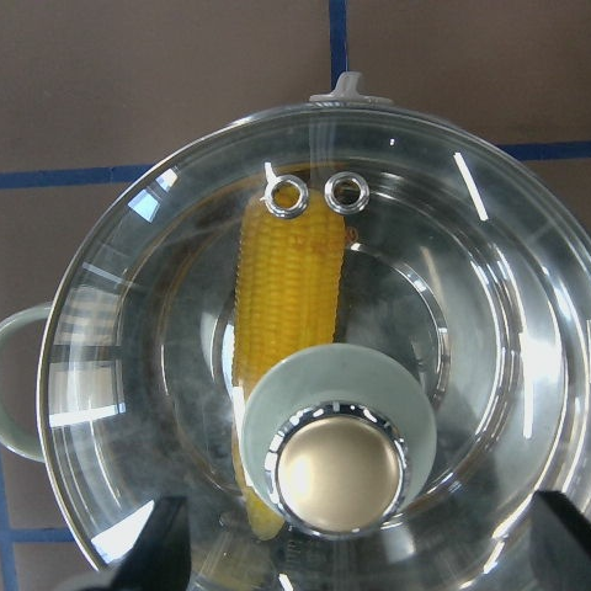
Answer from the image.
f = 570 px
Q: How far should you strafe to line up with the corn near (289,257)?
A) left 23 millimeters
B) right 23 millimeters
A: A) left 23 millimeters
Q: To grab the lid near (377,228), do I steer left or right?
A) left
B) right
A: B) right
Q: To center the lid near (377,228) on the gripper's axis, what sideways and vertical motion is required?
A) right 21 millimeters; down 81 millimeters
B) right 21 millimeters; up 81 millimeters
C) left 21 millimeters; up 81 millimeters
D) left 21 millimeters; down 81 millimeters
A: B) right 21 millimeters; up 81 millimeters
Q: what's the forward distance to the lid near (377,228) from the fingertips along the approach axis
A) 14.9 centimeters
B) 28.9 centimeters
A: A) 14.9 centimeters
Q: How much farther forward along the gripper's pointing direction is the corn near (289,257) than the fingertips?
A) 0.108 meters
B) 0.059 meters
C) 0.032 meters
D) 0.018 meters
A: A) 0.108 meters
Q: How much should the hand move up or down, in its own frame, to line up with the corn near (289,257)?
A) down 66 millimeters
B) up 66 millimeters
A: B) up 66 millimeters
